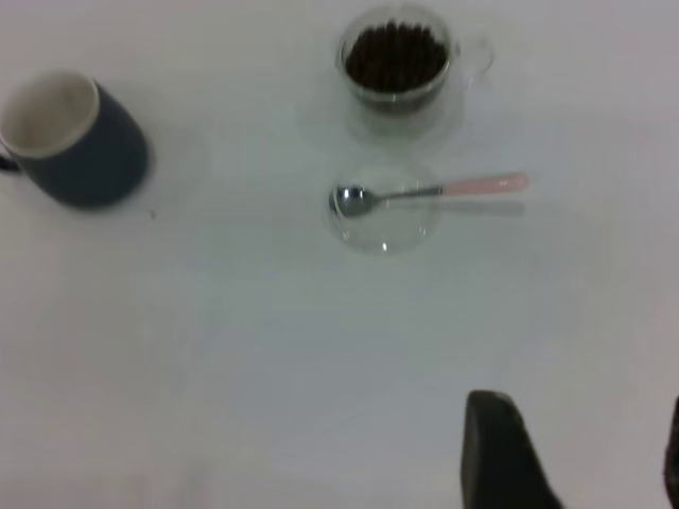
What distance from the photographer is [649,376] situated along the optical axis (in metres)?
0.430

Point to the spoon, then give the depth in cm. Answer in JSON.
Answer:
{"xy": [425, 193], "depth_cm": 50.4}

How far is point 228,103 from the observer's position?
0.566 meters

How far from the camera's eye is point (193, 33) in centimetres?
60.4

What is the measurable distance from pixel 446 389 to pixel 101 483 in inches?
9.77

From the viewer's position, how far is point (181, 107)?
0.571m

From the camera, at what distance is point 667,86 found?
20.16 inches

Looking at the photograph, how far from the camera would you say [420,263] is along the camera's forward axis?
48.3cm

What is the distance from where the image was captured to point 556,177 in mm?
495

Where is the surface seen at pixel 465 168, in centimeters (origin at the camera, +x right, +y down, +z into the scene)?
(10.3, -7.3, 50.9)

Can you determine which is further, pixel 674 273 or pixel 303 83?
pixel 303 83

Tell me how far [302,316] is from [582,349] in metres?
0.197

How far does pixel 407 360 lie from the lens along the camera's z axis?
0.456 metres

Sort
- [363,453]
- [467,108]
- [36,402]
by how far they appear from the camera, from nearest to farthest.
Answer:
1. [363,453]
2. [36,402]
3. [467,108]

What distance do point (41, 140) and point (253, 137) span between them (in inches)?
6.40

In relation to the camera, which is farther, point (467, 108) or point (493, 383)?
point (467, 108)

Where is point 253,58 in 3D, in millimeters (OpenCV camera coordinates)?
(-72, -181, 582)

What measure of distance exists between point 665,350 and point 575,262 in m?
0.082
